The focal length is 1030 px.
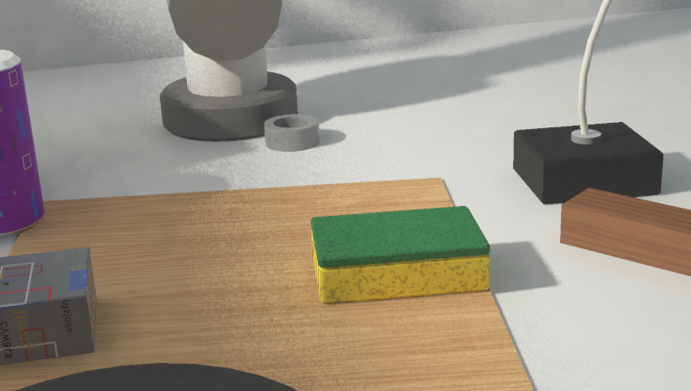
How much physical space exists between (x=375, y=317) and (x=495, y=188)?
22.6cm

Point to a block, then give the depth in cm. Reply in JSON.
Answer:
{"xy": [648, 233], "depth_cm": 63.5}

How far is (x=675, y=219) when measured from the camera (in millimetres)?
639

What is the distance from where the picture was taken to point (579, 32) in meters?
1.27

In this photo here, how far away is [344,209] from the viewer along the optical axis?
2.442 feet

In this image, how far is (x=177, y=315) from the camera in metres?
0.60

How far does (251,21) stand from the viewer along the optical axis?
0.89 meters

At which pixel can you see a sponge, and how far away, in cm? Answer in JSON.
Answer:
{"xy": [398, 255], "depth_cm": 59.8}

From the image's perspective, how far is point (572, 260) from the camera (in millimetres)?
654

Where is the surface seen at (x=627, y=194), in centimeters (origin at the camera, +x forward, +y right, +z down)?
(74.7, 20.5, -0.1)

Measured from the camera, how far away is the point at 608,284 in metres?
0.62

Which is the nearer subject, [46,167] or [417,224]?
[417,224]

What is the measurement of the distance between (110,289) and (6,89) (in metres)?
0.16

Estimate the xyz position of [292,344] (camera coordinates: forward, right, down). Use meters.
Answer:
(0.563, -0.029, 0.082)

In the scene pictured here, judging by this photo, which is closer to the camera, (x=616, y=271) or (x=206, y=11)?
(x=616, y=271)

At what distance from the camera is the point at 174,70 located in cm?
116.4

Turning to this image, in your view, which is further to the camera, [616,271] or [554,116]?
[554,116]

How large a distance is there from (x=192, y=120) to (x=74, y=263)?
0.34m

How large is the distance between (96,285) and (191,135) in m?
0.29
